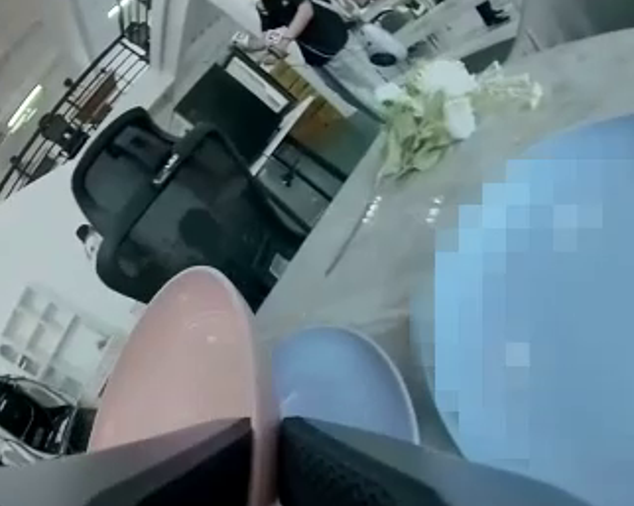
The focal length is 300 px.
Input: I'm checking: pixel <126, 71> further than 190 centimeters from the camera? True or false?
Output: true
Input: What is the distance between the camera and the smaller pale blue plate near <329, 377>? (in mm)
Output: approximately 252 millimeters
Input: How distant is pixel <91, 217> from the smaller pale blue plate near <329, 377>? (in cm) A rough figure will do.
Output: approximately 59 centimeters
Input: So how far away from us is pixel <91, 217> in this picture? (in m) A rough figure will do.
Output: approximately 0.52 meters
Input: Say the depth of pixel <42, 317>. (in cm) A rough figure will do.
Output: approximately 239 centimeters
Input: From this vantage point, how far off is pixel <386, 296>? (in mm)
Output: approximately 286 millimeters
